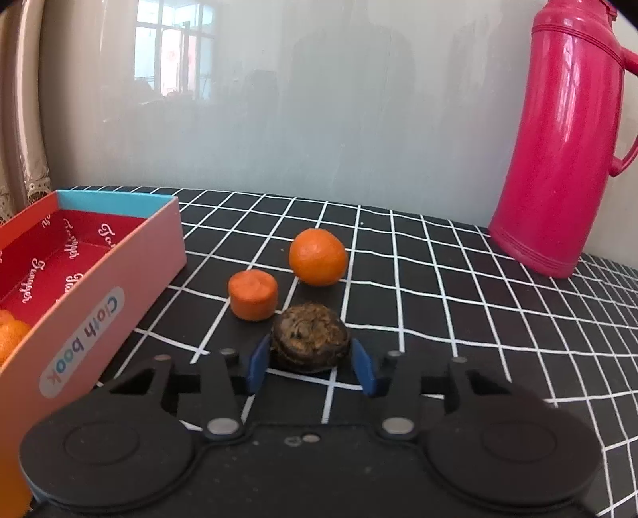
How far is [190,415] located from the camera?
11.6 cm

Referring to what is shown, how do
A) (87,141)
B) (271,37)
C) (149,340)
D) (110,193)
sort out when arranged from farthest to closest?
(87,141)
(271,37)
(110,193)
(149,340)

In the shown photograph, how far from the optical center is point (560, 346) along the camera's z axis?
0.560 feet

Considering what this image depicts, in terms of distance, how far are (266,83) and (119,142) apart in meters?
0.268

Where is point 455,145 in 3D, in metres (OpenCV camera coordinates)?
(0.179, -0.158, 0.317)

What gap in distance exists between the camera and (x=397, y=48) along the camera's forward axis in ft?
0.869

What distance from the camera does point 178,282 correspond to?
8.15 inches

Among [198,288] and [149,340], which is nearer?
[149,340]

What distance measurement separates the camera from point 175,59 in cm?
30.1

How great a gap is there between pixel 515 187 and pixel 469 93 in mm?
129

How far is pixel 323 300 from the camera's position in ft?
0.671

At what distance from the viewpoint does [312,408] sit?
0.448ft

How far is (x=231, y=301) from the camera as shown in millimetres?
180

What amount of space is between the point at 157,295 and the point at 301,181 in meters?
0.253

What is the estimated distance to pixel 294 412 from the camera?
13.4cm

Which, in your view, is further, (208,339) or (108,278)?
(208,339)

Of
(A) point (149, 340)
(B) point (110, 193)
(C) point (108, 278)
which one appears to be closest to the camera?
(C) point (108, 278)

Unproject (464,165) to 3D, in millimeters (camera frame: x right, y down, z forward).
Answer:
(196, -135, 328)

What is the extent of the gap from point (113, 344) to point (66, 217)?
184 millimetres

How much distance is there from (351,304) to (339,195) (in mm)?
215

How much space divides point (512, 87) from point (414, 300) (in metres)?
0.311

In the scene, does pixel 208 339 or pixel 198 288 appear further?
pixel 198 288

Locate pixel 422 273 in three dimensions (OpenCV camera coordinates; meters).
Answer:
(0.094, 0.002, 0.241)
